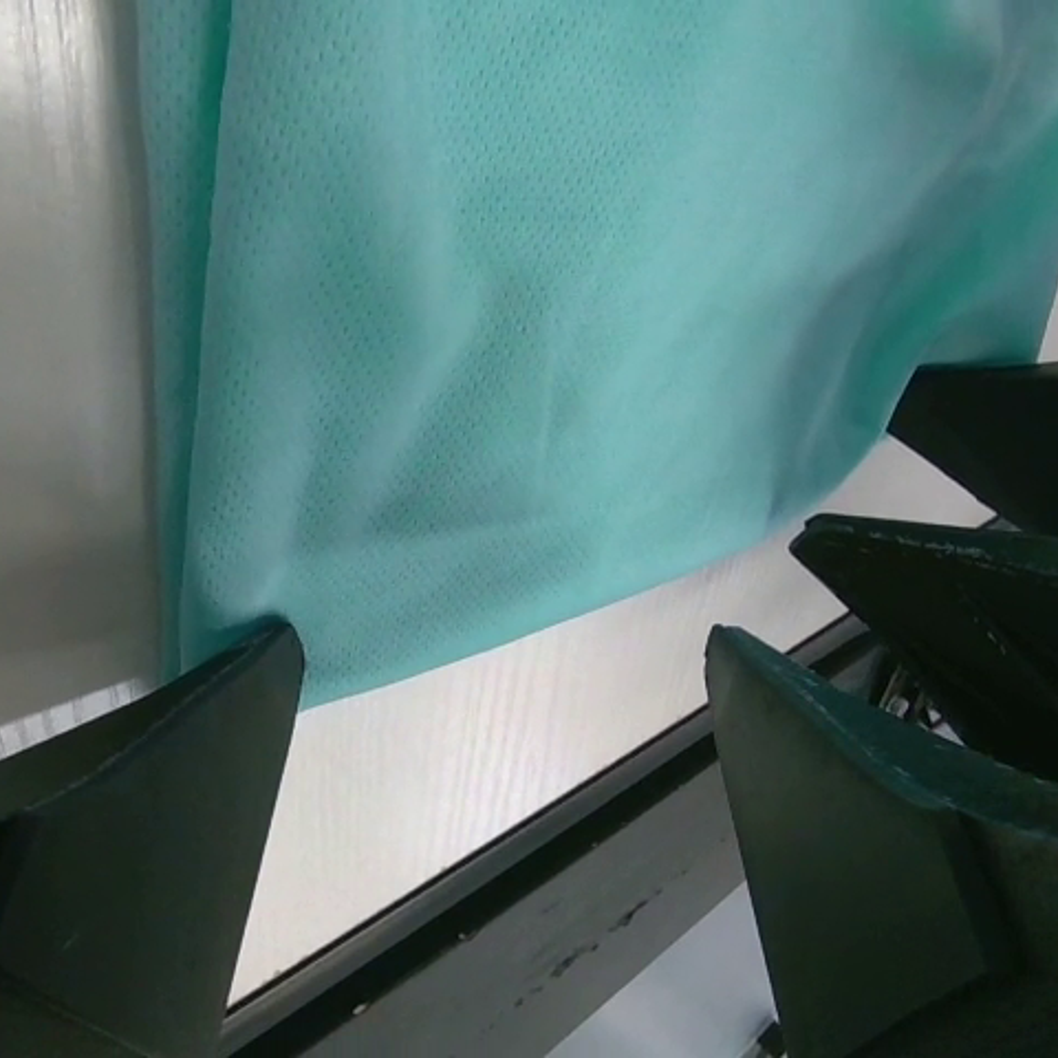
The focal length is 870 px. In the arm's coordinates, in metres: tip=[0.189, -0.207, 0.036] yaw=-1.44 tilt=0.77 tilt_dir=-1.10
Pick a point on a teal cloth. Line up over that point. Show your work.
Teal cloth: pixel (547, 292)
Where the gripper would land: (409, 617)
Error right in the image ≈ 0.033 m
Error up in the image ≈ 0.053 m
Image right, in the arm's axes = (cos(yaw), sin(yaw)) = (cos(-1.44), sin(-1.44)) = (0.130, -0.991)
Image up, in the arm's axes = (-sin(yaw), cos(yaw)) = (0.991, 0.130)
Move = error right * image right + error up * image up = 0.033 * (0.130, -0.991) + 0.053 * (0.991, 0.130) = (0.057, -0.026) m
Target = tip + move = (0.189, -0.207) + (0.057, -0.026) = (0.246, -0.233) m
Length of the move = sqrt(0.057^2 + (-0.026)^2) = 0.063 m
Lined up before the move (within 0.02 m)? 0.063 >= 0.02, so no
